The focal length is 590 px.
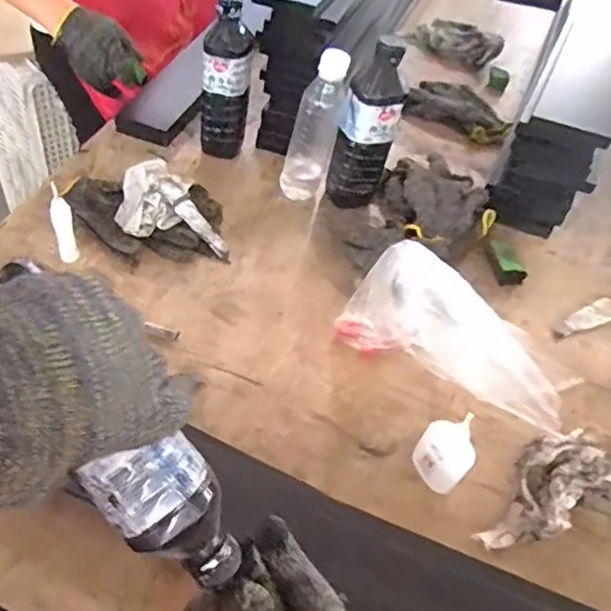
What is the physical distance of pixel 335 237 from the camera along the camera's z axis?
2.544ft

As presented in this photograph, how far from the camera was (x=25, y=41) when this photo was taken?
108.6 cm

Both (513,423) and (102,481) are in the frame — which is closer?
(102,481)

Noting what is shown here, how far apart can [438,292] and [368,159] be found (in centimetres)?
26.1

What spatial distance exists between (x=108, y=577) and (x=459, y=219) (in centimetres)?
55.6

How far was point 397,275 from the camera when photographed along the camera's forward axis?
582 millimetres

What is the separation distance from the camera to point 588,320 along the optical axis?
72.0 centimetres

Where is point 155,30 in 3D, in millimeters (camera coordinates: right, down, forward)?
(-280, -502, 1081)

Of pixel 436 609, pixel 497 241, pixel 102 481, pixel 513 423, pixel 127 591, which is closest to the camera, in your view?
pixel 102 481

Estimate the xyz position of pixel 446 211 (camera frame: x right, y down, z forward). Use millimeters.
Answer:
(158, -108, 754)

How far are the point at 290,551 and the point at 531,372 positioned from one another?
0.302m

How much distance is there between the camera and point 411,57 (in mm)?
1116

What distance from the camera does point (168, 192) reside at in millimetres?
726

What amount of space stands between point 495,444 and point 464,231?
280mm

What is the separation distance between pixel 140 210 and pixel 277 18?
1.006 feet

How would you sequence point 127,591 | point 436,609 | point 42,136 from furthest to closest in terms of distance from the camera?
point 42,136 → point 436,609 → point 127,591

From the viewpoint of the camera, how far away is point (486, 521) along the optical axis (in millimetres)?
537

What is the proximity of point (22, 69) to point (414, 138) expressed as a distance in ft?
2.491

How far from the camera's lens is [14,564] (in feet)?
1.423

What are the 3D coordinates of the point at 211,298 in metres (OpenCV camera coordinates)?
(-0.113, -0.008, 0.682)

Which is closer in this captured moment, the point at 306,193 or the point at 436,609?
the point at 436,609

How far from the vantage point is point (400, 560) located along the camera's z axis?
0.510 meters

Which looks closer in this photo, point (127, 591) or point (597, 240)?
point (127, 591)
